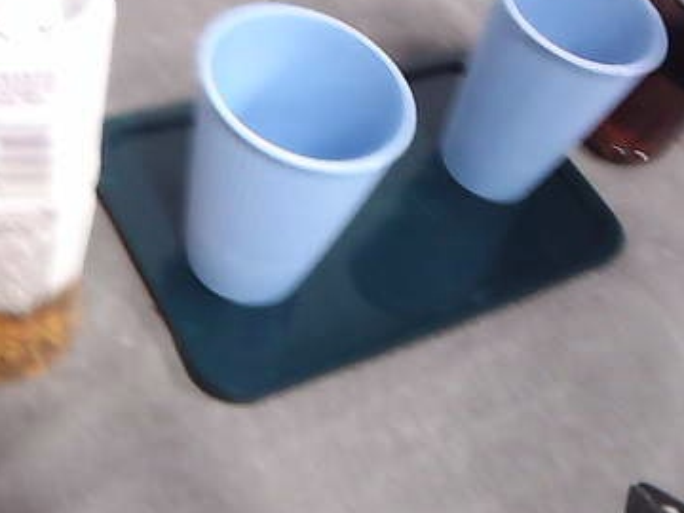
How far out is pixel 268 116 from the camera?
0.378m

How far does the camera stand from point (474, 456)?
15.22 inches

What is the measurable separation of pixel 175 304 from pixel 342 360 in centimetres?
7.9

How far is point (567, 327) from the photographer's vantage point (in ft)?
1.476

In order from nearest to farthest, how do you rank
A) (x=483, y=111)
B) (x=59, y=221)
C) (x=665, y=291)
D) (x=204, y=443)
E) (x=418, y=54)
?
(x=59, y=221), (x=204, y=443), (x=483, y=111), (x=665, y=291), (x=418, y=54)

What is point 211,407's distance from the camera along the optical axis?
1.179 feet

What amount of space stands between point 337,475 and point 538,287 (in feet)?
0.525

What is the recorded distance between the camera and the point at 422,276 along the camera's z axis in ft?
1.427

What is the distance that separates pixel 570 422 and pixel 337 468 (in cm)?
12.4

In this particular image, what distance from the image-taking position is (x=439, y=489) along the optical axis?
0.371m

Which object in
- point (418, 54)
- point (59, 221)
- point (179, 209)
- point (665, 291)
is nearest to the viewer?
point (59, 221)

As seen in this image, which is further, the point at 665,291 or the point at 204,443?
the point at 665,291

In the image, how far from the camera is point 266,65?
35.9 centimetres

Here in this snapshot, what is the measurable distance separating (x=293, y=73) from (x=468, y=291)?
146mm

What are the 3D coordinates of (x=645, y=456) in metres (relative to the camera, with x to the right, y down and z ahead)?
(0.145, 0.097, 0.417)

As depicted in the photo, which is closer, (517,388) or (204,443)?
(204,443)

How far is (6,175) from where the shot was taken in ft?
0.796

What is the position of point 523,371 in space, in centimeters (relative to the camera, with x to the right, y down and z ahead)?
(8.9, 5.6, 42.4)

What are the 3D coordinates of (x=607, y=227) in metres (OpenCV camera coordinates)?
(0.150, -0.016, 0.498)

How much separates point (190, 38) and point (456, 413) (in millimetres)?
254

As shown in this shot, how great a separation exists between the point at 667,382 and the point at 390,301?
153mm

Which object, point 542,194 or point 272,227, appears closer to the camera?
point 272,227

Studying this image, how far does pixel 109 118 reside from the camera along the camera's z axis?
427 mm
